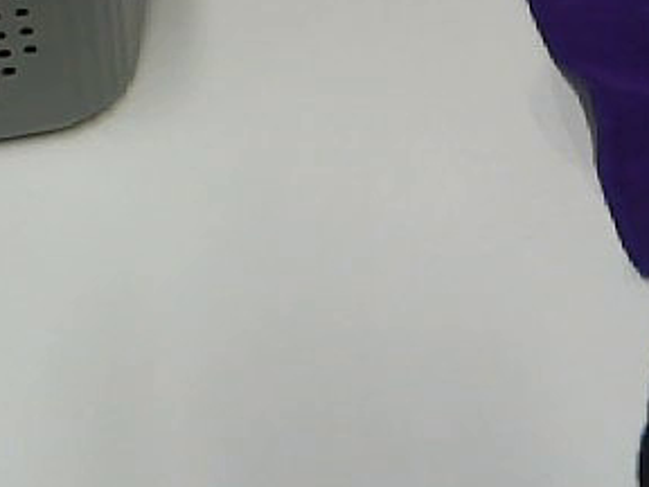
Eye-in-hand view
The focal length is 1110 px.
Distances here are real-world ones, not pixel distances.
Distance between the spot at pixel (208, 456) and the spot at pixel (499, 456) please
9.8 centimetres
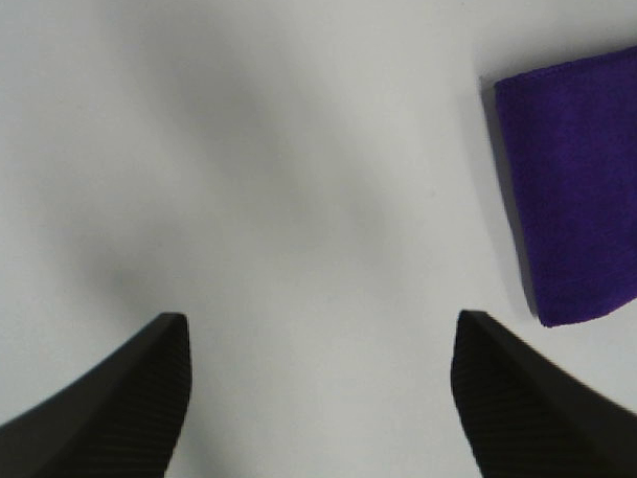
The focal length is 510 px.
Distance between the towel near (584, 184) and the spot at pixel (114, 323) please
23.9 centimetres
